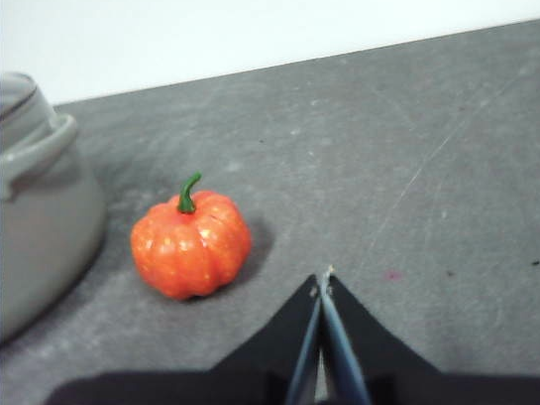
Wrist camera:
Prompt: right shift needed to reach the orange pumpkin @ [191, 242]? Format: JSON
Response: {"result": false}

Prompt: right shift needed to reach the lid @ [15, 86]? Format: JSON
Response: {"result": false}

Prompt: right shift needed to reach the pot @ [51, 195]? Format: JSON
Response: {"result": false}

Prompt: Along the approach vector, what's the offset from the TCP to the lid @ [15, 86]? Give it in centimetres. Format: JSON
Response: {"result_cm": 25.2}

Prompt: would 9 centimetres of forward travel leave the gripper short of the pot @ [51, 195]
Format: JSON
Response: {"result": true}

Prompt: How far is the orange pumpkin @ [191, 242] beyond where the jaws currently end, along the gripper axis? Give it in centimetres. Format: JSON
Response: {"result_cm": 14.6}

